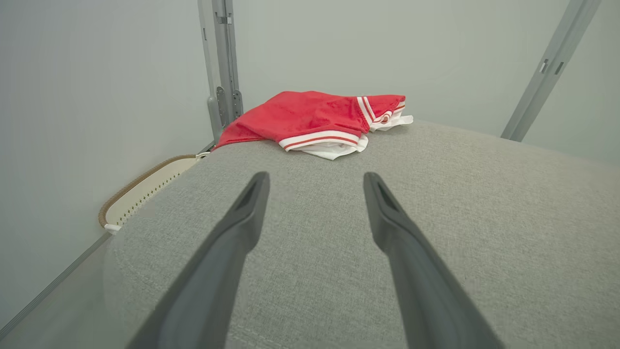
- distance camera to the surface at column 221, row 175: 28.3 cm
- range to the surface at column 79, row 21: 37.2 cm
- the surface at column 307, row 112 / the surface at column 79, row 21 distance: 41.3 cm
- the surface at column 347, row 314 observed depth: 17.1 cm
- spatial distance the surface at column 127, row 39 to the surface at column 347, row 314: 61.4 cm
- range to the surface at column 457, row 198: 26.3 cm
